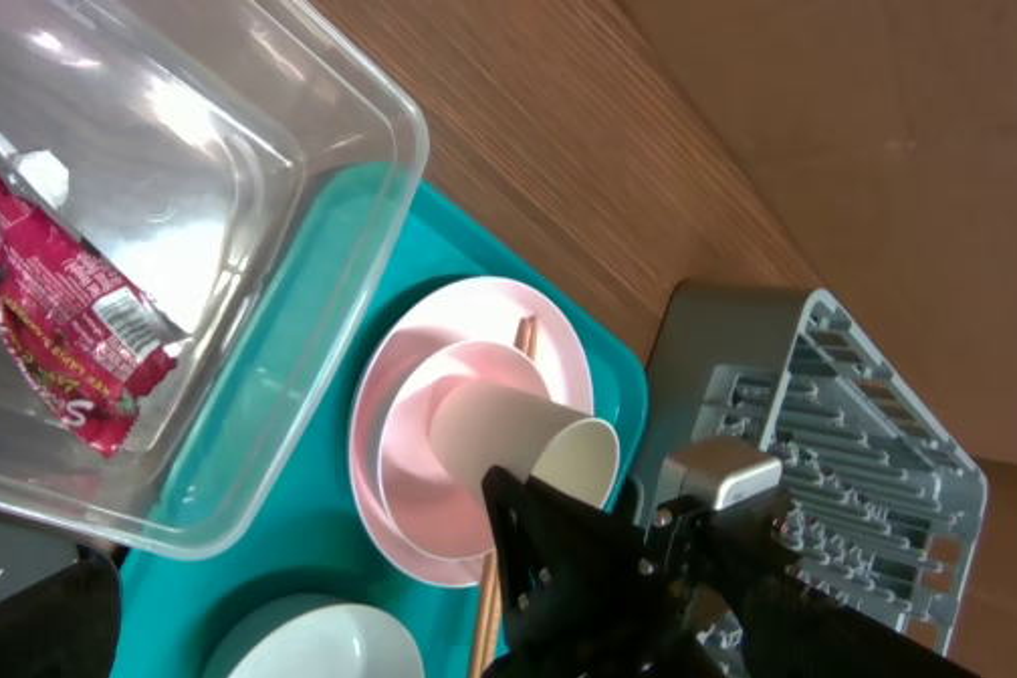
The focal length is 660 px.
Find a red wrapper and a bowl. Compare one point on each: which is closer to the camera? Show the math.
Red wrapper: pixel (75, 319), depth ≈ 26.2 cm
Bowl: pixel (317, 662), depth ≈ 35.8 cm
Comparison: 26.2 < 35.8
Closer to the camera: red wrapper
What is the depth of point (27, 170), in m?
0.24
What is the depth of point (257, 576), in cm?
34.0
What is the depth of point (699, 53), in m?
0.47
